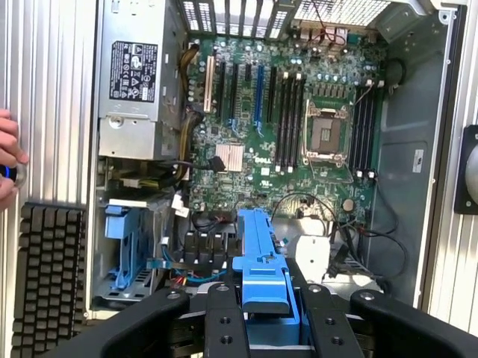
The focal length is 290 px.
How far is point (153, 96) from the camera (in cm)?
33.0
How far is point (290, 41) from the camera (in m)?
0.47
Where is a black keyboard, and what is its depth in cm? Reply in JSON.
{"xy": [48, 276], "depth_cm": 47.9}
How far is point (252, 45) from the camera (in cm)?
47.3
